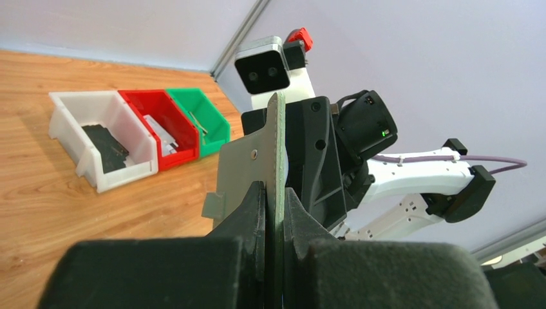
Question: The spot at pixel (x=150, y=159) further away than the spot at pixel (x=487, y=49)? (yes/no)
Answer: no

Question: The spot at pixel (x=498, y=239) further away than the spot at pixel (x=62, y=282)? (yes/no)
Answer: yes

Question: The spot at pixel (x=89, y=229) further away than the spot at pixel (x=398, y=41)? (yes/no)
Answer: no

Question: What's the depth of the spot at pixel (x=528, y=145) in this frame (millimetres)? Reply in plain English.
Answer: The spot at pixel (x=528, y=145) sits 667 millimetres from the camera.

